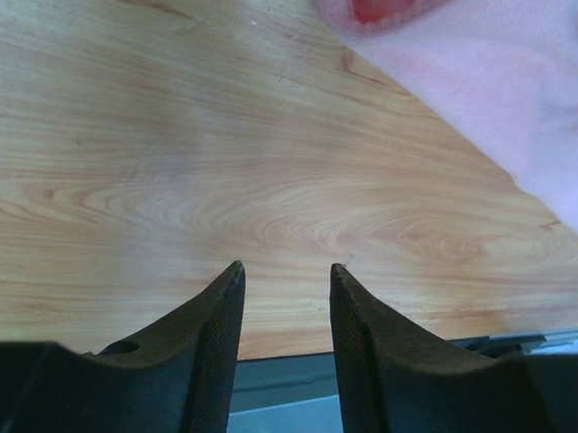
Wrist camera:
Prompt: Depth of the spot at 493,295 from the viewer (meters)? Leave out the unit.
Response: 0.41

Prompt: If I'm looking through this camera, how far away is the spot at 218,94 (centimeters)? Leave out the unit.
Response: 14

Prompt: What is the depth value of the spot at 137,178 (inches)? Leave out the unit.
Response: 6

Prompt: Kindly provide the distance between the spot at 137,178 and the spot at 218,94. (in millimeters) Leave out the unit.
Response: 49

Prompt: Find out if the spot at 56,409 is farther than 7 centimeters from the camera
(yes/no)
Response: no

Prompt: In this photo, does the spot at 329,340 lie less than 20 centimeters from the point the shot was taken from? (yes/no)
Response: no

